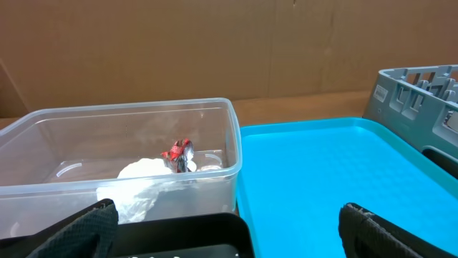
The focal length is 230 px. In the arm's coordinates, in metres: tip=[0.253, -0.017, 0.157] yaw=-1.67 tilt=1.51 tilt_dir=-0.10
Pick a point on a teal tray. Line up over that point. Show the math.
Teal tray: at (322, 164)
Spot straight below the gripper: below the image
Offset right in the image ≈ 0.147 m
Offset up in the image ≈ 0.233 m
Image right, in the arm's axes = (cos(yaw), sin(yaw)) = (cos(-1.67), sin(-1.67)) = (-0.099, -0.995)
Image up, in the arm's axes = (-sin(yaw), cos(yaw)) = (0.995, -0.099)
Move = offset right × image right + offset up × image up = 0.147 × (-0.099, -0.995) + 0.233 × (0.995, -0.099) = (0.217, -0.169) m
Goal = tip + move = (0.253, -0.017) + (0.217, -0.169) = (0.470, -0.186) m
Distance to move = √(0.217² + (-0.169)²) = 0.275 m
Lined up before moving (within 0.02 m)? 0.275 ≥ 0.02, so no
